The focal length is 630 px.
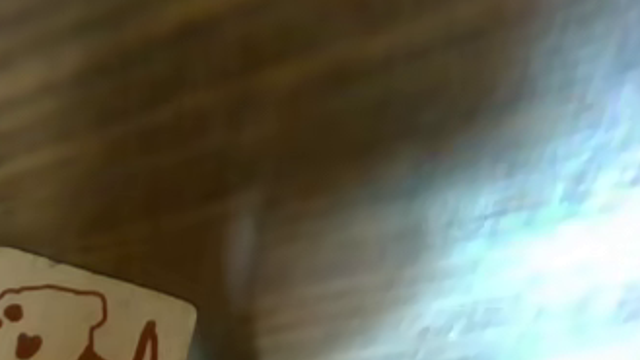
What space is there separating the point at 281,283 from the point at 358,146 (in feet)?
0.07

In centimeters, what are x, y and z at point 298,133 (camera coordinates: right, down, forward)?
(-0.3, -0.5, 6.9)

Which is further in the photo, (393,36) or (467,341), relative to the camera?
(467,341)

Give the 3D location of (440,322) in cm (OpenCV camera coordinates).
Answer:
(1.5, 1.8, 8.4)

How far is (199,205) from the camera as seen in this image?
0.246ft

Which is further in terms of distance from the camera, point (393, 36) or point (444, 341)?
point (444, 341)

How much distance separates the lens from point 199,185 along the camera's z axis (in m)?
0.07

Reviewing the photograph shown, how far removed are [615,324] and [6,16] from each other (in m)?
0.08

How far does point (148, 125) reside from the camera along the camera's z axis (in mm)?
69

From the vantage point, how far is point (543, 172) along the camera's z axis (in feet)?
0.23

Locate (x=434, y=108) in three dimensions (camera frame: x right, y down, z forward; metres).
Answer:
(0.011, -0.007, 0.067)

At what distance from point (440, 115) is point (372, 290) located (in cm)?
2.5

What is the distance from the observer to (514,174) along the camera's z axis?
71 millimetres

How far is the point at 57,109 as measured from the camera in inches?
2.70

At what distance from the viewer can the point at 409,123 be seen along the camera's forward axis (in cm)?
6.8

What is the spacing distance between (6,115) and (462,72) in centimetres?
5.0

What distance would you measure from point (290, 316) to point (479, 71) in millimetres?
40

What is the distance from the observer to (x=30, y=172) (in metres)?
0.07

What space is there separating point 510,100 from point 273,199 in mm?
27

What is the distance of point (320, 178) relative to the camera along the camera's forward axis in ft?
0.24
